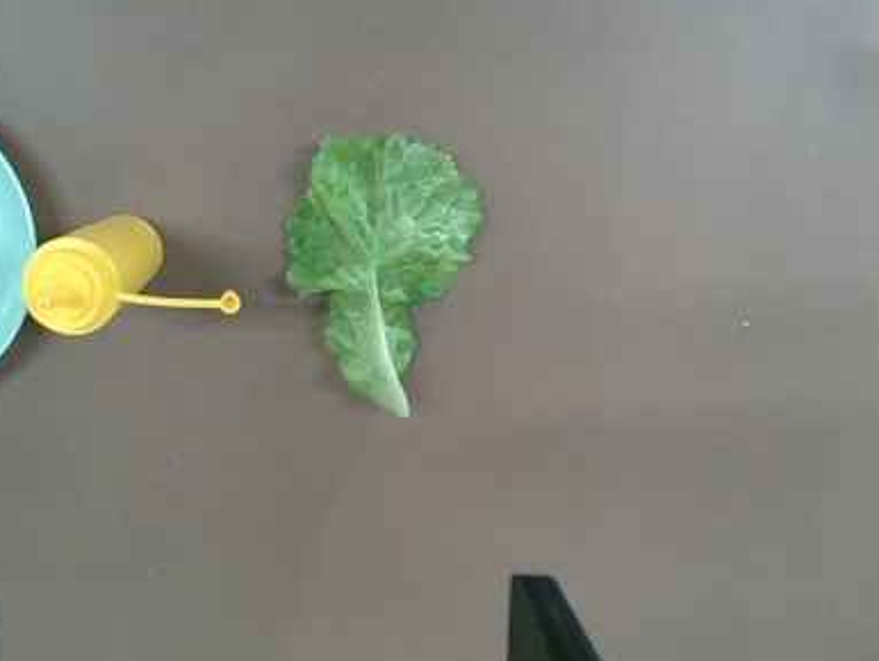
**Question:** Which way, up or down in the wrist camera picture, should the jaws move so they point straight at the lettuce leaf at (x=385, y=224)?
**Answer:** Go up.

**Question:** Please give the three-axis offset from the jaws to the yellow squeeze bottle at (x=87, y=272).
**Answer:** 95 millimeters left, 32 millimeters up and 257 millimeters forward to reach the yellow squeeze bottle at (x=87, y=272).

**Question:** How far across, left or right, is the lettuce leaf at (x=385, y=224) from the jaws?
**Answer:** Looks like 56 millimeters right.

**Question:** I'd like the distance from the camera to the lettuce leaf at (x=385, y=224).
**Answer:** That's 541 millimeters.

